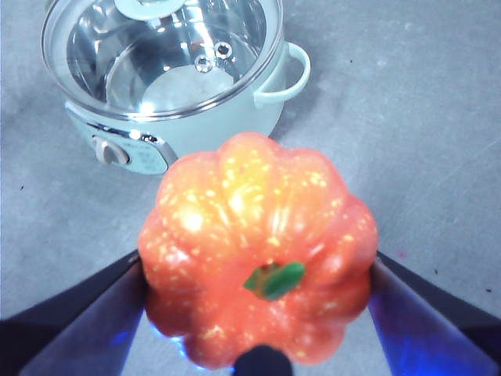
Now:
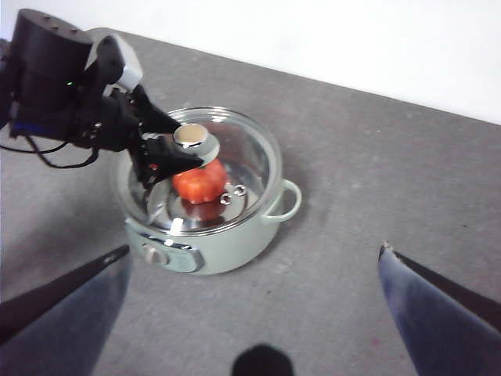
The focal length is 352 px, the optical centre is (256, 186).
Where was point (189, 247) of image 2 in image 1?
[153, 138]
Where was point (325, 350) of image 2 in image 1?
hidden
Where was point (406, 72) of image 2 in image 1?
out of view
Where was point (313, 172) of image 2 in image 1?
[325, 47]
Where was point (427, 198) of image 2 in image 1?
[475, 75]
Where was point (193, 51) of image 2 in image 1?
out of view
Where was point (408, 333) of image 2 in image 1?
on the gripper
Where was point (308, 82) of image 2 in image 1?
out of view
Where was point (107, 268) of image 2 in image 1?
on the gripper
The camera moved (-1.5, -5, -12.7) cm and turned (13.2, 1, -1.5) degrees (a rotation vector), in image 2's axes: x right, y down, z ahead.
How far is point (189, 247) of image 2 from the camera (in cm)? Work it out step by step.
In image 1: (153, 138)
Lens distortion: small
Corrected for the turn = (153, 138) rotated by (-13.2, -1, 1.5) degrees = (147, 217)
Parallax in x = 147 - 189 = -42 px
Pixels from centre = 147 - 256 = -109 px
Depth = (focal length * move right - pixels from centre * move ahead) / parallax = (352 * (-1.5) - (-109) * (-12.7)) / (-42) = (-528 - 1384.3) / (-42) = -1912.3 / (-42) = 45.5 cm
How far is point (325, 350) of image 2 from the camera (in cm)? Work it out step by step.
In image 1: hidden, so can't triangulate
Depth by eye ~ 47.7 cm
